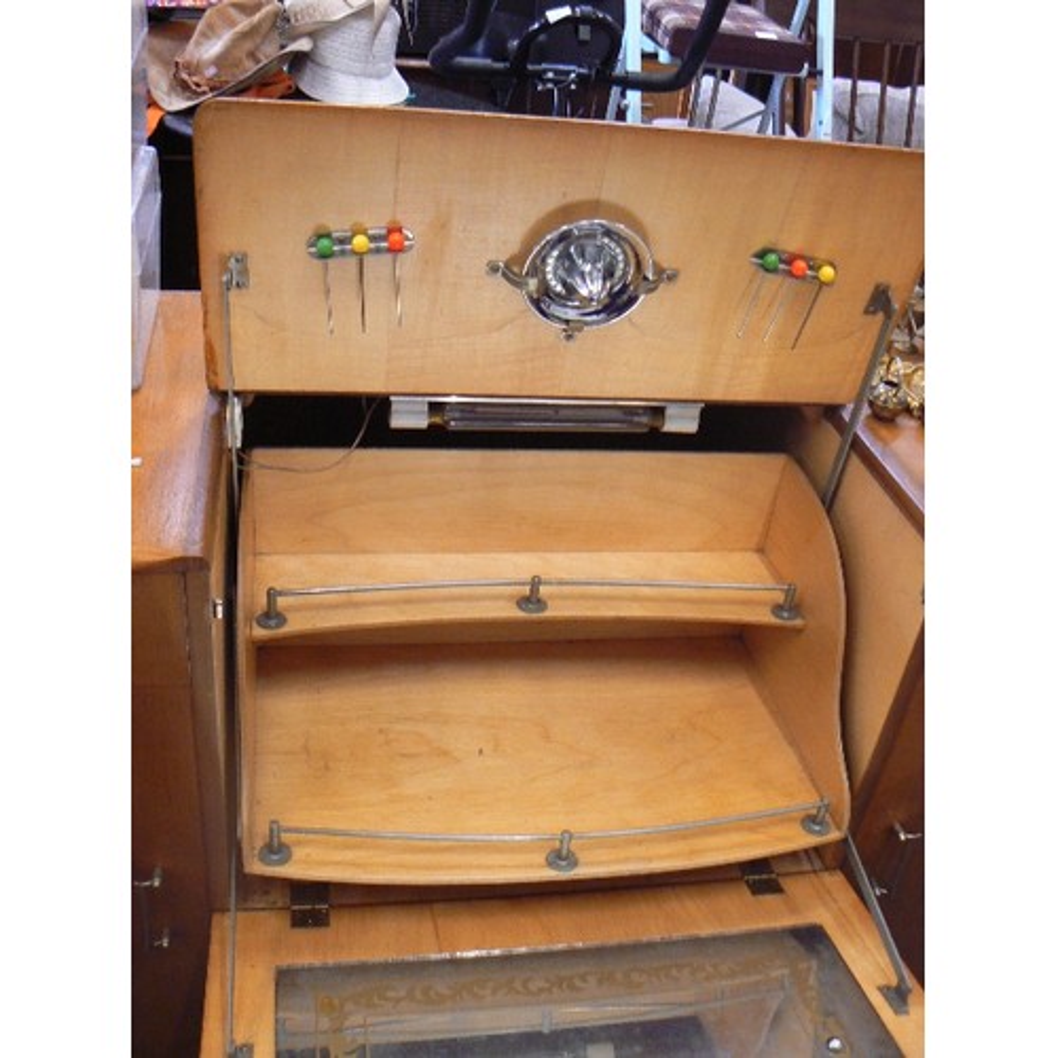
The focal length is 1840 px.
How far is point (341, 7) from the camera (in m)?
2.033
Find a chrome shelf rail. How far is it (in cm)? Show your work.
Position in the image: (530, 597)
Opposite edges: (267, 597), (796, 589)
Apparent size = √((796 - 267)² + (597 - 589)²) = 529 px
Actual size ≈ 45.0 cm
Distance from the camera = focal length · actual size / apparent size = 1840 · 45.0 / 529 = 156.5 cm
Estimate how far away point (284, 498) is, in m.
1.578
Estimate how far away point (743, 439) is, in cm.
173.6
